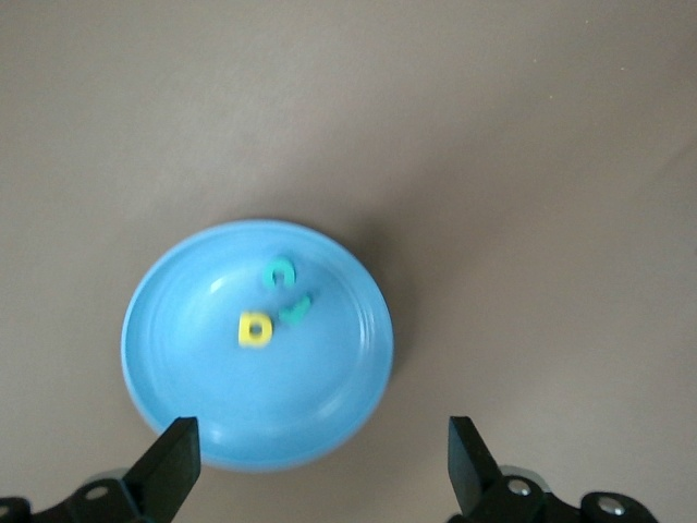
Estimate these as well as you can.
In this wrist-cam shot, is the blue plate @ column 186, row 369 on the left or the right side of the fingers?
left
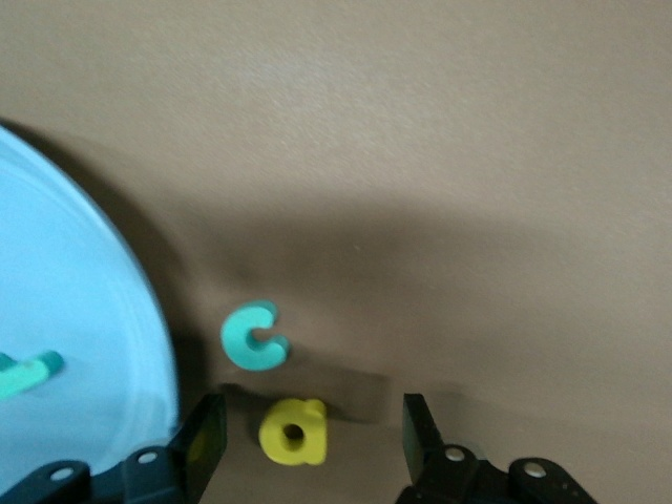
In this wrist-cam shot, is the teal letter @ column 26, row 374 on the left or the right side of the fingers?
left
